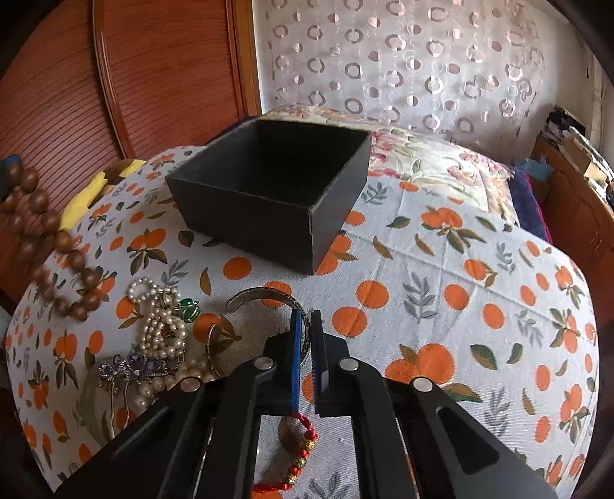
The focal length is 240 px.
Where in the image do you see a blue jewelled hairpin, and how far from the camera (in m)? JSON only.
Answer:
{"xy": [134, 367], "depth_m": 0.099}

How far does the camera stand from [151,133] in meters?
0.679

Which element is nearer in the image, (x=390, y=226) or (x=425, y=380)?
(x=425, y=380)

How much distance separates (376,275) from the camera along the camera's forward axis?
0.155m

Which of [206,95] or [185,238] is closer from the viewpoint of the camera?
[185,238]

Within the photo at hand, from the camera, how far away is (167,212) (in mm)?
216

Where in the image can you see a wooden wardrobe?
(115, 77)

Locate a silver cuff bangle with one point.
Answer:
(258, 293)

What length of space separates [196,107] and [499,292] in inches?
46.66

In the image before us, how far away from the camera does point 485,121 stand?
1.198 metres

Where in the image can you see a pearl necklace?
(161,326)

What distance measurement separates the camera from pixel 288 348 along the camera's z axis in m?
0.089

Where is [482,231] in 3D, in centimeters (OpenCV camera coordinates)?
(16.7, -2.6, 17.7)

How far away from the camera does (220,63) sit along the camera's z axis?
0.806m

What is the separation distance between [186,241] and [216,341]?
10.0cm

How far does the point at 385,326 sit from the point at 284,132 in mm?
200

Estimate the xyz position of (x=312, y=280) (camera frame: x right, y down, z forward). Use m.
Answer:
(0.004, 0.014, 0.155)

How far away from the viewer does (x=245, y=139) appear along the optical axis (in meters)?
0.214

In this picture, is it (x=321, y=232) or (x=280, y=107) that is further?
(x=280, y=107)

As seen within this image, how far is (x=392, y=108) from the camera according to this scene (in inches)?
60.34

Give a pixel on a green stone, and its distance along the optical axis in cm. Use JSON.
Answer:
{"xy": [189, 307], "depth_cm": 13.5}

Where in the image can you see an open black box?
[269,192]

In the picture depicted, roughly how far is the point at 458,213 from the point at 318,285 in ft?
0.519
